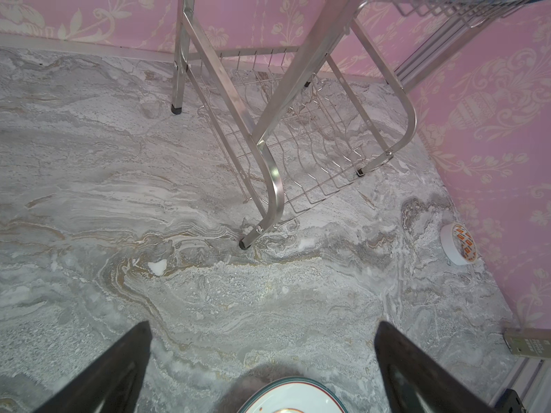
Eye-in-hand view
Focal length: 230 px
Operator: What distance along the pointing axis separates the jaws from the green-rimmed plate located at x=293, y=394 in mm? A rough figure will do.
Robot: 95
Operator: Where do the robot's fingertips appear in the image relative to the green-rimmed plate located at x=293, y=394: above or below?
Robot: above
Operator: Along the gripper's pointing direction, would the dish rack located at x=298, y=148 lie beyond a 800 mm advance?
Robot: no
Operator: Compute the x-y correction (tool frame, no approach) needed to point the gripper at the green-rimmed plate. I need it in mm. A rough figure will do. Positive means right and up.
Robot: (41, -240)
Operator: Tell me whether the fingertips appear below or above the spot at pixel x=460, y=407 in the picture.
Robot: above
